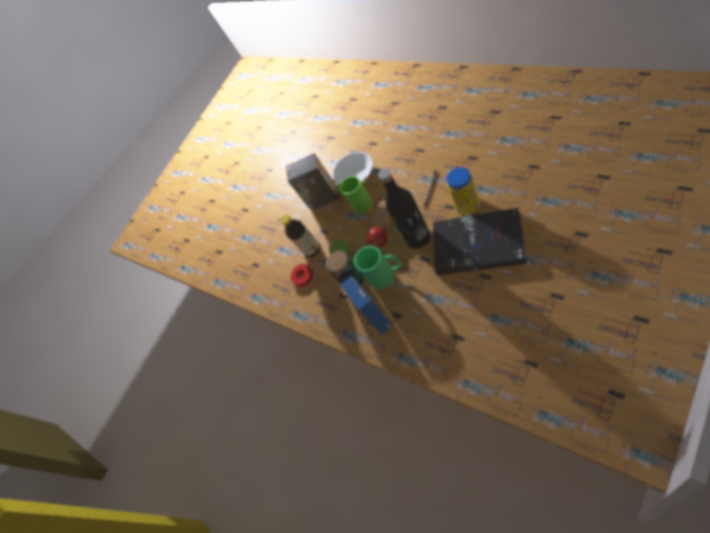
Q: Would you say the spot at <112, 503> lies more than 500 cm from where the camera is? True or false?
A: False.
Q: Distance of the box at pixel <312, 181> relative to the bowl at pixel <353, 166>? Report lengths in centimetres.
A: 19 cm.
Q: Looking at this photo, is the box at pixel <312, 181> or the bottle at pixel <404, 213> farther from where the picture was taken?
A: The box.
